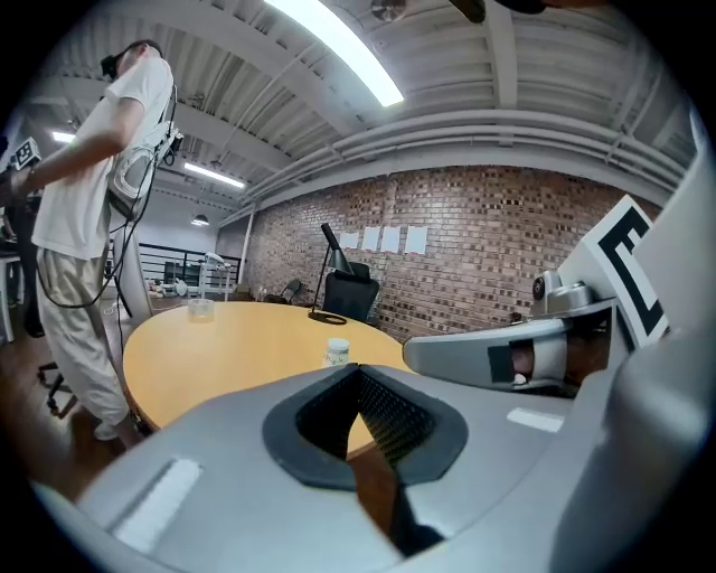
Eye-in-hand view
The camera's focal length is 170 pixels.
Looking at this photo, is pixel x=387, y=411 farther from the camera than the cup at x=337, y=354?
no

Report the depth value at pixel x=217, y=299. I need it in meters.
3.105 m

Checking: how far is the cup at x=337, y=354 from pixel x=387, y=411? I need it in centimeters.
33.6 cm

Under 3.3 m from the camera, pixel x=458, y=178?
yes

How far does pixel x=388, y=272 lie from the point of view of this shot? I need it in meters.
1.858 m

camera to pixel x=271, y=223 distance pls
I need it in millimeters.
3509 mm

